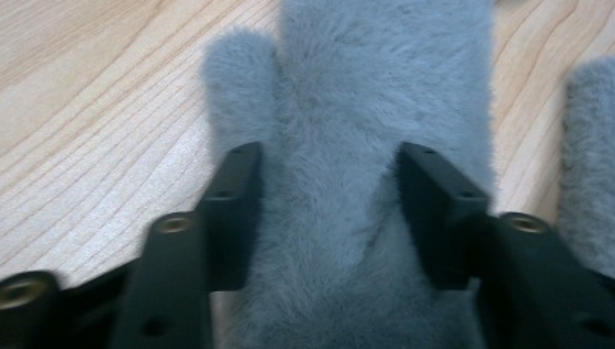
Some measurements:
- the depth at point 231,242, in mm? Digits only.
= 76
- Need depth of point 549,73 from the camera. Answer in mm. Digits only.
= 146
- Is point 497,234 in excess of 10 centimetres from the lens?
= No
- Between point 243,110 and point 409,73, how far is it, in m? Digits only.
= 0.064
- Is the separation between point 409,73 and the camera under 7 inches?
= Yes
